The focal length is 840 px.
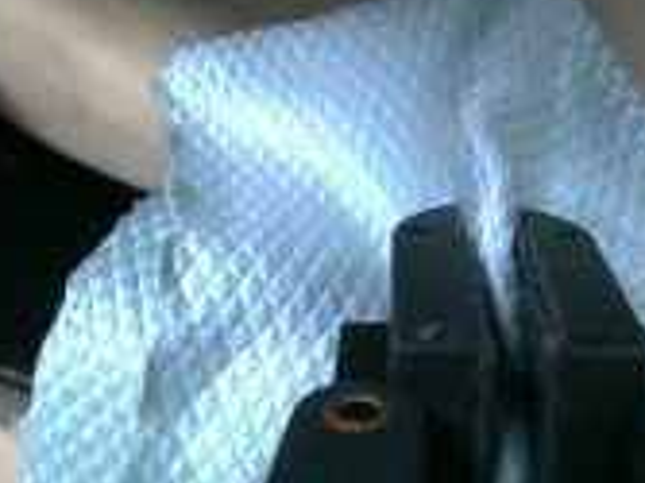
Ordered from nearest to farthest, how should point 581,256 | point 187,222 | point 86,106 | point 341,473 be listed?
1. point 341,473
2. point 581,256
3. point 187,222
4. point 86,106

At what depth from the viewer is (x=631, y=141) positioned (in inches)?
3.87

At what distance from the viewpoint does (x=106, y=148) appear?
16.4 centimetres

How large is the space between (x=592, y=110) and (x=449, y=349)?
0.142ft

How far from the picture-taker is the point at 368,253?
9.9cm

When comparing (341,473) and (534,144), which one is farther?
(534,144)

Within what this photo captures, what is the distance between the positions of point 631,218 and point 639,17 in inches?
3.98

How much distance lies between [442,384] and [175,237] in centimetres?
4.4

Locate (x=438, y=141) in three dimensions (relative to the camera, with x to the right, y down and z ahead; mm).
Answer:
(14, -12, 98)

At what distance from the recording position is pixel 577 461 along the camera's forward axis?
0.233 ft

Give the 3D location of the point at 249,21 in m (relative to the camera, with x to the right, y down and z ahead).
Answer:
(-0.016, -0.048, 0.184)

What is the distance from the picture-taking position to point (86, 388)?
0.096 metres

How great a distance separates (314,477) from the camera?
0.061m

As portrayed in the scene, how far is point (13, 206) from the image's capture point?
12.4cm

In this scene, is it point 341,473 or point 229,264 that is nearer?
point 341,473

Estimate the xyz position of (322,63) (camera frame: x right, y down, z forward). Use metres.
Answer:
(0.000, -0.023, 0.107)

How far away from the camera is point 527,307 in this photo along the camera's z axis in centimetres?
8.3

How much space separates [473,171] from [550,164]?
0.011 m

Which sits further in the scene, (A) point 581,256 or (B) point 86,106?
(B) point 86,106

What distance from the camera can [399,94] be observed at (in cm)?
10.1

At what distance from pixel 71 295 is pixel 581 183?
6.1cm

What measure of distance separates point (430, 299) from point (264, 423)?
0.086 ft

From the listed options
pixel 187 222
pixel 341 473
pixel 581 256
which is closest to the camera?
pixel 341 473
